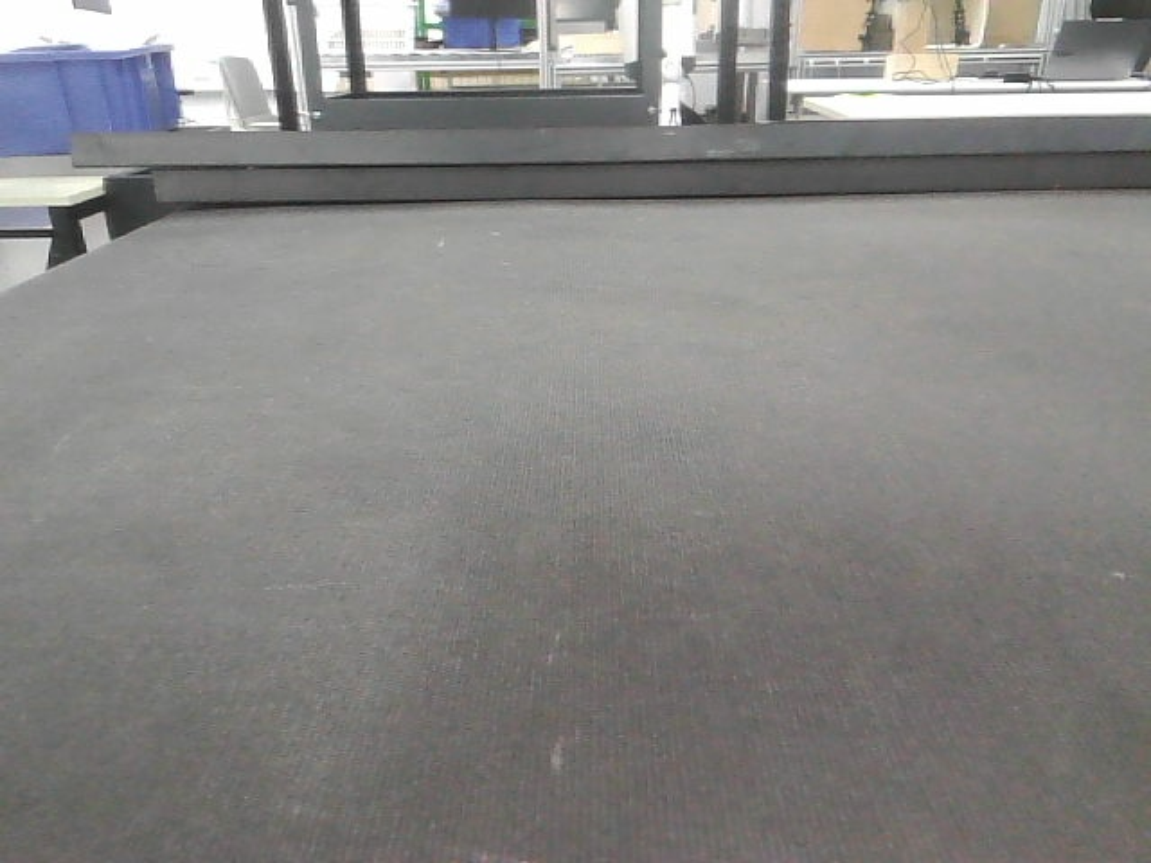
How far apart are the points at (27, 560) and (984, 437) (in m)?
0.437
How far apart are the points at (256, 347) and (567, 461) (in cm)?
26.9
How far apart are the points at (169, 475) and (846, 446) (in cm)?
32.7
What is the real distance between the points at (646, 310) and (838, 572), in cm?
34.3
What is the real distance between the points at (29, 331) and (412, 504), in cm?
42.9
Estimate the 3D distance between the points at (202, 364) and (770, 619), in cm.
41.1
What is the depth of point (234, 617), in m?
0.316
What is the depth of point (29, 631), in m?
0.307
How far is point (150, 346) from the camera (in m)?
0.596
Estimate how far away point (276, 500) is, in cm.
38.9
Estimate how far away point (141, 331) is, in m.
0.633
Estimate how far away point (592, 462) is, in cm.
42.1
